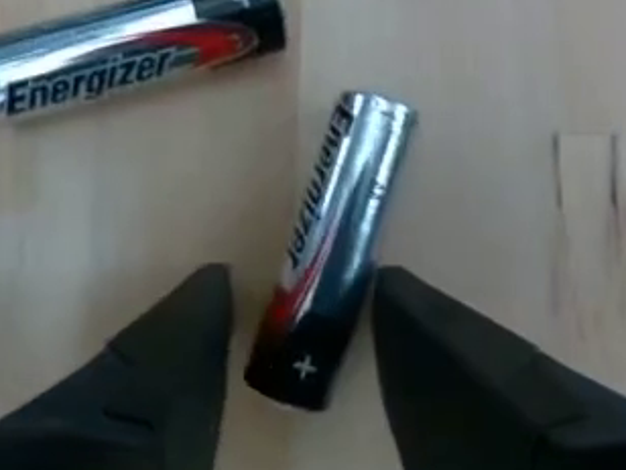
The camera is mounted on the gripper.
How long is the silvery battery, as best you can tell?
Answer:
5 cm.
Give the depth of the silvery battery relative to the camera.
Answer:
10 cm.
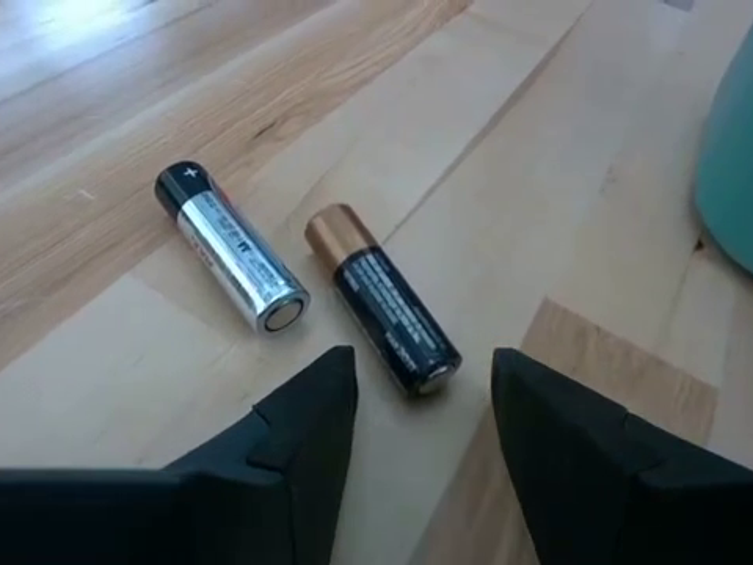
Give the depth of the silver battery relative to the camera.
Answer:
11 cm.
